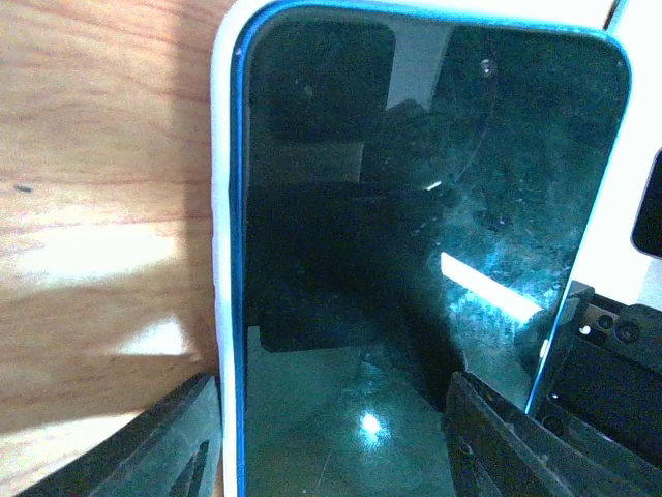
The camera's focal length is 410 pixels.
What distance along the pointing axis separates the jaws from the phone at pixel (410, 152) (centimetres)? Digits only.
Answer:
1.1
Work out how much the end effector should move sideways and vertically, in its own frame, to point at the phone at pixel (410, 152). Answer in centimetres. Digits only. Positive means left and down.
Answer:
[-1.5, -5.5]
